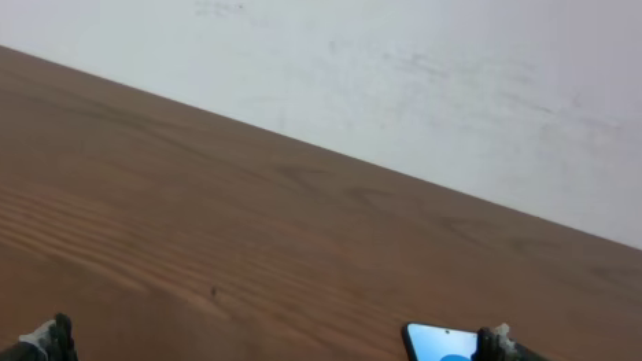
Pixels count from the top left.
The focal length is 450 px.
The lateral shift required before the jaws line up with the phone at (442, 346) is 13cm to the right.
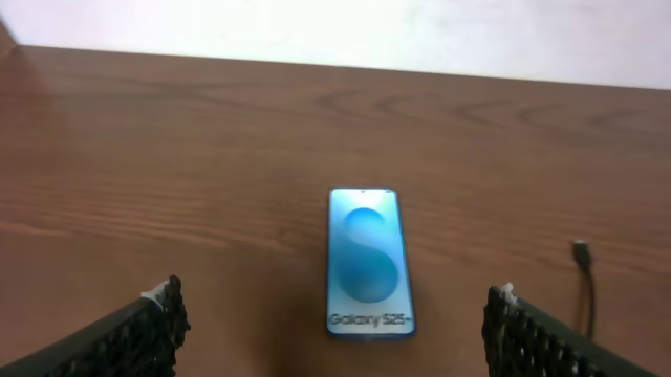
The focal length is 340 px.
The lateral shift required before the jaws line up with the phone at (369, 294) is 3cm to the right.
